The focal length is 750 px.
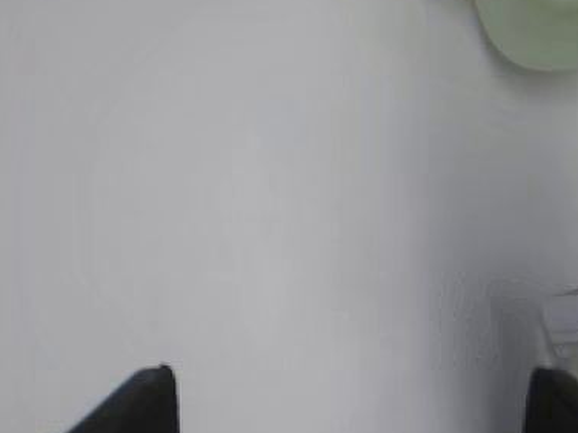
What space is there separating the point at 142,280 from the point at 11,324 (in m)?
0.069

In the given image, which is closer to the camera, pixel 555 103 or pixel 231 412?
pixel 555 103

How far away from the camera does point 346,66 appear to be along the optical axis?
1.147 ft

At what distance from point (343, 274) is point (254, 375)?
64 millimetres

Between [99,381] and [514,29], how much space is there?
249mm

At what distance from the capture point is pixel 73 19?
0.372 meters

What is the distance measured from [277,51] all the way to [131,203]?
10.0cm

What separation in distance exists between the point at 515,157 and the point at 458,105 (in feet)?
0.115

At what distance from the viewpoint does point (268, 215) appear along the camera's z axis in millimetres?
356

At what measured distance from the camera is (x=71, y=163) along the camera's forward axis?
372mm

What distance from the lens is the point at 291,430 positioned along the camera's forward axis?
0.354 meters

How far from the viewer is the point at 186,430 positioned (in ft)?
1.190

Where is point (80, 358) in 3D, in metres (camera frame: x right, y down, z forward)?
(-0.100, 0.069, 0.371)

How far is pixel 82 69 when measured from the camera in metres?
0.371

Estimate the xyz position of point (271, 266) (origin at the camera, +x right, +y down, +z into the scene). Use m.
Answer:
(-0.008, 0.024, 0.356)

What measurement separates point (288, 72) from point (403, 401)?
0.531 ft

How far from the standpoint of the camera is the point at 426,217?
0.344 m

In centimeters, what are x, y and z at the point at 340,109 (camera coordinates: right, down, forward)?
(2.4, -5.0, 35.0)

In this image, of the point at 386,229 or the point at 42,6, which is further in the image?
the point at 42,6

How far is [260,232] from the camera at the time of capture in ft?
1.171
